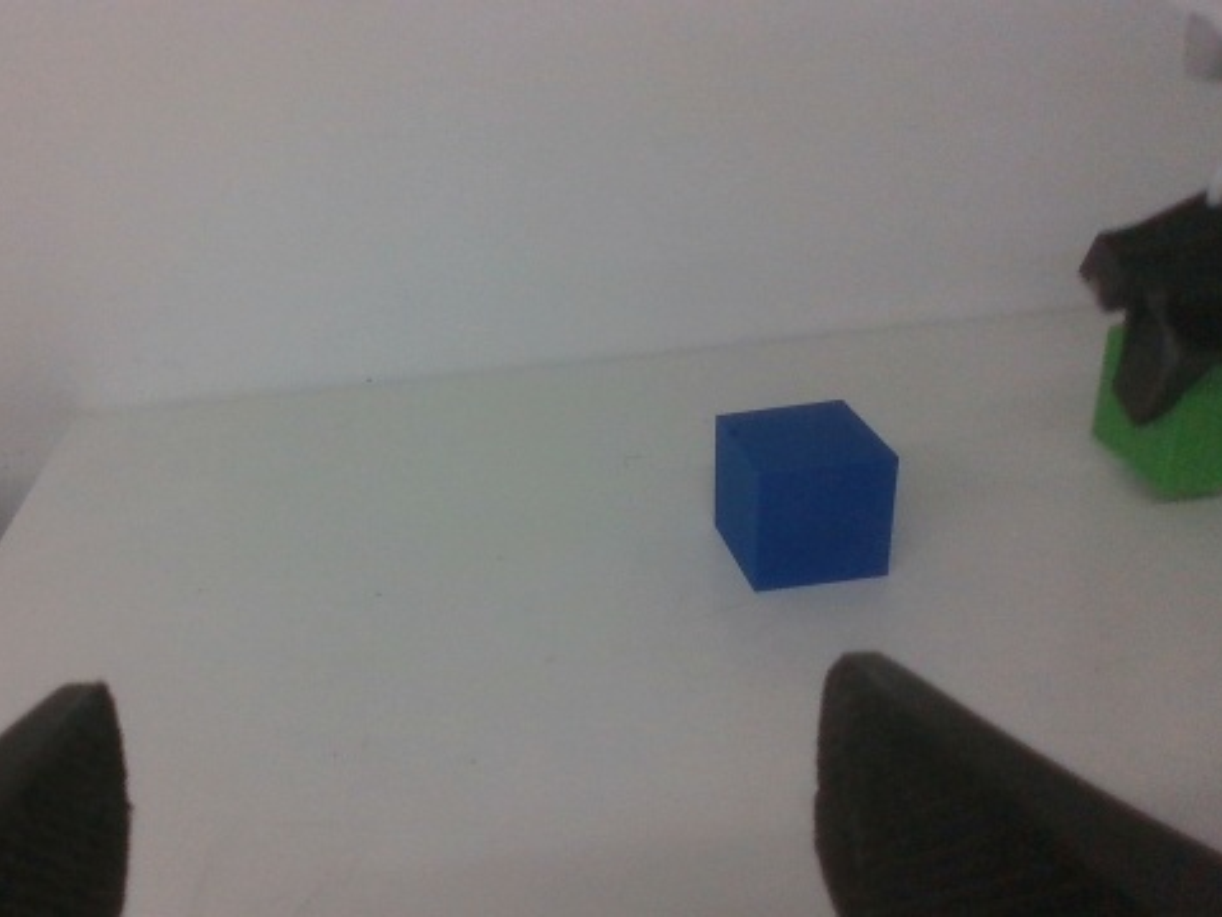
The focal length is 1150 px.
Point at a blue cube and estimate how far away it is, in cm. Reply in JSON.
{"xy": [803, 459], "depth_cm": 42.1}
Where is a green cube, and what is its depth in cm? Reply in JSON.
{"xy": [1192, 449], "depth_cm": 43.7}
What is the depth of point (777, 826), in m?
0.333
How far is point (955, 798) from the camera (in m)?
0.091
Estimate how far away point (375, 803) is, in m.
0.360
